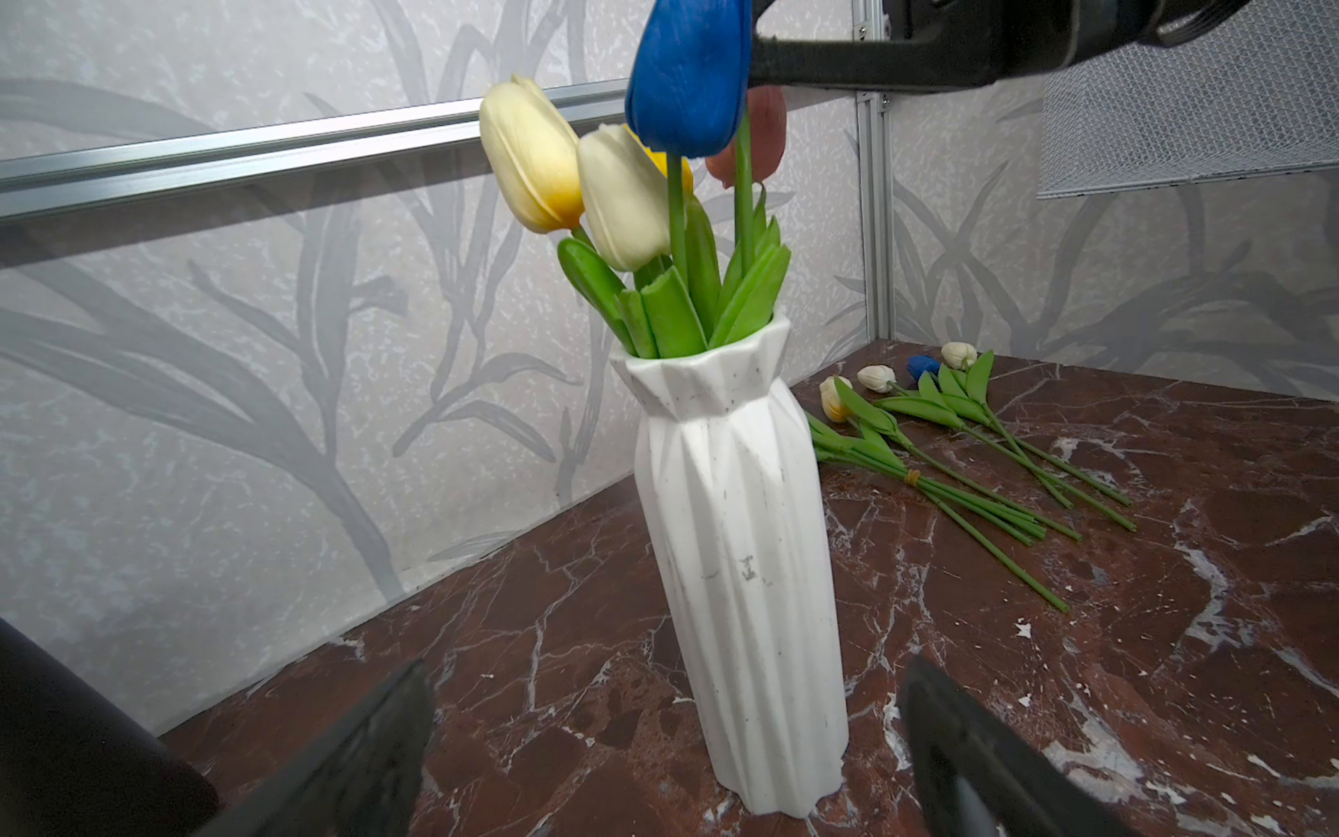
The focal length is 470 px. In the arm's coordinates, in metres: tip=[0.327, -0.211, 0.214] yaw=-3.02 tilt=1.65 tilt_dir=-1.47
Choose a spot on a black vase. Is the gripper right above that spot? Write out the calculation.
Black vase: pixel (132, 786)
Where the gripper would land: below the picture
Error right in the picture ≈ -0.356 m
Error up in the picture ≈ 0.119 m
Picture right, in the arm's axes = (cos(yaw), sin(yaw)) = (cos(-3.02), sin(-3.02)) = (-0.993, -0.121)
Picture up, in the arm's axes = (-sin(yaw), cos(yaw)) = (0.121, -0.993)
Move = error right * picture right + error up * picture up = -0.356 * (-0.993, -0.121) + 0.119 * (0.121, -0.993) = (0.368, -0.075) m
Goal = tip + move = (0.327, -0.211) + (0.368, -0.075) = (0.695, -0.286) m
Distance to move = sqrt(0.368^2 + (-0.075)^2) = 0.376 m
Lined up (within 0.02 m)? 0.376 >= 0.02, so no
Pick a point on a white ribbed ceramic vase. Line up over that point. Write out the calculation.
White ribbed ceramic vase: pixel (727, 472)
Where the gripper would land: below the picture
Error right in the picture ≈ 0.024 m
Error up in the picture ≈ 0.092 m
Picture right, in the arm's axes = (cos(yaw), sin(yaw)) = (cos(-3.02), sin(-3.02)) = (-0.993, -0.121)
Picture up, in the arm's axes = (-sin(yaw), cos(yaw)) = (0.121, -0.993)
Move = error right * picture right + error up * picture up = 0.024 * (-0.993, -0.121) + 0.092 * (0.121, -0.993) = (-0.013, -0.094) m
Goal = tip + move = (0.327, -0.211) + (-0.013, -0.094) = (0.314, -0.305) m
Distance to move = sqrt((-0.013)^2 + (-0.094)^2) = 0.095 m
Already lined up (within 0.02 m)? 0.095 >= 0.02, so no
